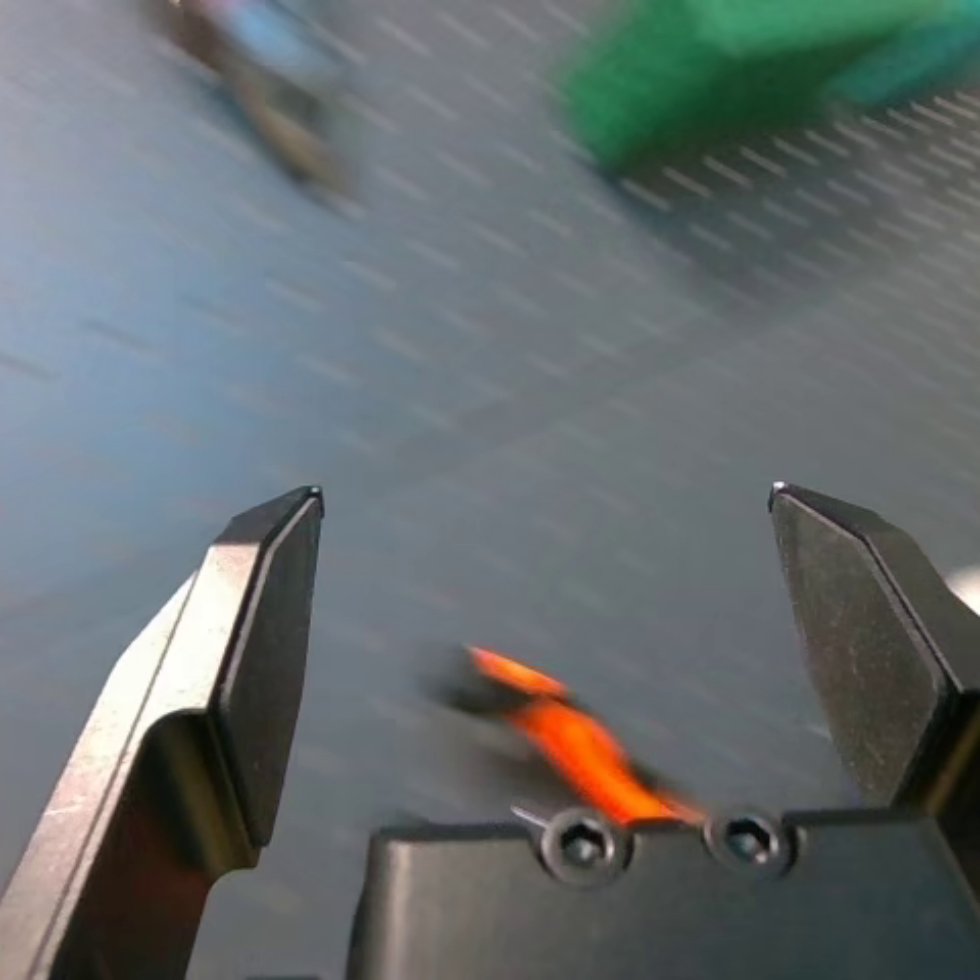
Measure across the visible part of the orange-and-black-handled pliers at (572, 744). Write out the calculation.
Actual span ≈ 2.1 cm
Endpoints: (554, 771), (593, 716)
Span in the image = √((593 - 554)² + (771 - 716)²) = 67 px
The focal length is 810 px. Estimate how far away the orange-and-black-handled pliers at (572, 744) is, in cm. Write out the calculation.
Depth = focal length · actual span / span in the image = 810 · 2.1 / 67 = 25.4 cm
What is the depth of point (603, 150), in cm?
33.0
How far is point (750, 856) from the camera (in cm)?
6.1
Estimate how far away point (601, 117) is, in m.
0.325
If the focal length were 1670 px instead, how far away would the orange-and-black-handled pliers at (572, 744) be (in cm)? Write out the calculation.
Depth = focal length · actual span / span in the image = 1670 · 2.1 / 67 = 52.3 cm
